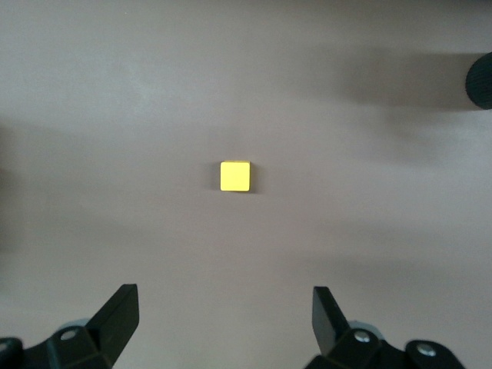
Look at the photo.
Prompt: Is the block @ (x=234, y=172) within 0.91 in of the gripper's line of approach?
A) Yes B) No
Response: B)

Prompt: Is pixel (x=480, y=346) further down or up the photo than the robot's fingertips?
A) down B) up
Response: A)

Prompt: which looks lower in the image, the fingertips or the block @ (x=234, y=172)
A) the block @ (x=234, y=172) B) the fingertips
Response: B)

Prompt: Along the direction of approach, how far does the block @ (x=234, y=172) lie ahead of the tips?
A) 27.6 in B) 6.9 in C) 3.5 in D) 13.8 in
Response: D)

